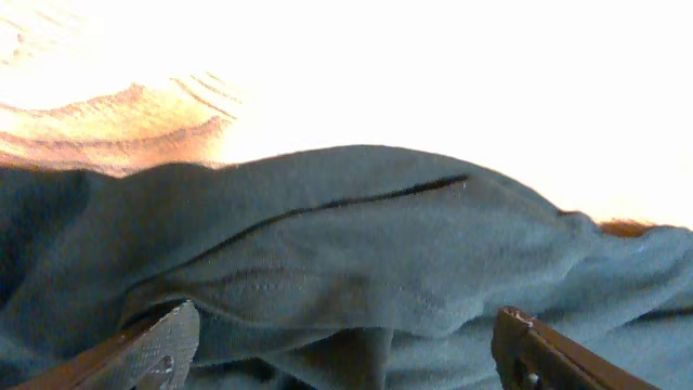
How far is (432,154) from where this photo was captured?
0.164 metres

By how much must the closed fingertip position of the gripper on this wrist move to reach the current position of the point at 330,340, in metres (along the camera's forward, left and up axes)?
(0.039, 0.006, -0.022)

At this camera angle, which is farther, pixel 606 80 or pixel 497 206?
pixel 606 80

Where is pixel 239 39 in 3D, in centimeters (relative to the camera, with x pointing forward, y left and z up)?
(14.2, 4.4, 6.4)

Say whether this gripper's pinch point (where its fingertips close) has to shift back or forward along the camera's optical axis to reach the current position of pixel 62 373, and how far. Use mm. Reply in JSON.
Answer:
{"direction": "back", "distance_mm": 38}

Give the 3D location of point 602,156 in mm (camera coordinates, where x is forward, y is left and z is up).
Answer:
(209, -153, 24)

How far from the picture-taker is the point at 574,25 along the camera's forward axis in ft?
0.662

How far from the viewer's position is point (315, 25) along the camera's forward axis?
0.153 m

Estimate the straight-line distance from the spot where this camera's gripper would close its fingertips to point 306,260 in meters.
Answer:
0.038

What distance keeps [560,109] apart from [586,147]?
1.14 inches

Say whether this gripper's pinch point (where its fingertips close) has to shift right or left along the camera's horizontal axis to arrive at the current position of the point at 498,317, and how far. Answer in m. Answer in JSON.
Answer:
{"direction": "right", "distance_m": 0.042}

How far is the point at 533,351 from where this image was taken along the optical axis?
7.6cm

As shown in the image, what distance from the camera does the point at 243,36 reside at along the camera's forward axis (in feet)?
0.468

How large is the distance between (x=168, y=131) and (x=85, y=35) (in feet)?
0.141

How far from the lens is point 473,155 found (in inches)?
7.05

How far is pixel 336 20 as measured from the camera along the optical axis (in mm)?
156

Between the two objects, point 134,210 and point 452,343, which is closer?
point 134,210

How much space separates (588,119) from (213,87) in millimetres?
206

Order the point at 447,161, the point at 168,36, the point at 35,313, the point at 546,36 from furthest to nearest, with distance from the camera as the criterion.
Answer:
1. the point at 546,36
2. the point at 447,161
3. the point at 168,36
4. the point at 35,313

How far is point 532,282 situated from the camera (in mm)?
138

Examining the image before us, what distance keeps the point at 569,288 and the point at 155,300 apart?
0.622 ft

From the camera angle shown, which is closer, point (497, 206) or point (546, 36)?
point (497, 206)

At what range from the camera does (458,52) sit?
0.578 feet

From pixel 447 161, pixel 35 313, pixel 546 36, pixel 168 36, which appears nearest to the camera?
pixel 35 313

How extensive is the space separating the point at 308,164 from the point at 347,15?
2.88 inches

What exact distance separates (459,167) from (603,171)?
10.9 centimetres

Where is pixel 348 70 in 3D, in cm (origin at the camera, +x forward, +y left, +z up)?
(15.7, 0.0, 5.6)
